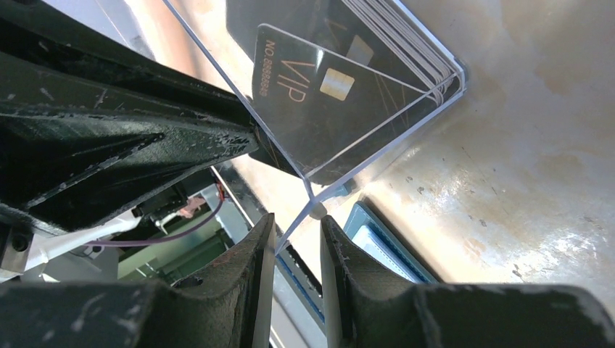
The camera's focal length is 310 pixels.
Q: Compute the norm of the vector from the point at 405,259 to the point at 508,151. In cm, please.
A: 8.8
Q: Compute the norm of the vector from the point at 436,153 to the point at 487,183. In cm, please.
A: 2.1
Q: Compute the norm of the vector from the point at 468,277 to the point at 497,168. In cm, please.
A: 6.3
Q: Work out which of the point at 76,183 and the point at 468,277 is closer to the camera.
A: point at 76,183
